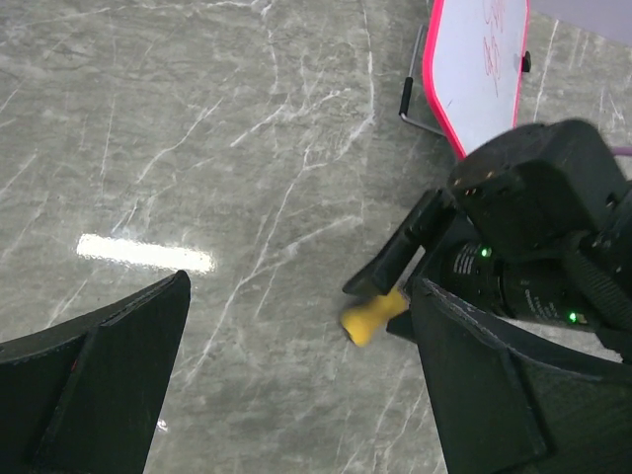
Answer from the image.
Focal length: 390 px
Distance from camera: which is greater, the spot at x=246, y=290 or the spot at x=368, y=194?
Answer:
The spot at x=368, y=194
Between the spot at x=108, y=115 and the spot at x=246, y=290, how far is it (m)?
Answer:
0.228 m
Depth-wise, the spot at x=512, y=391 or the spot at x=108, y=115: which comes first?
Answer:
The spot at x=512, y=391
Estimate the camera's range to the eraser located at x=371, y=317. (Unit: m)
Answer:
0.405 m
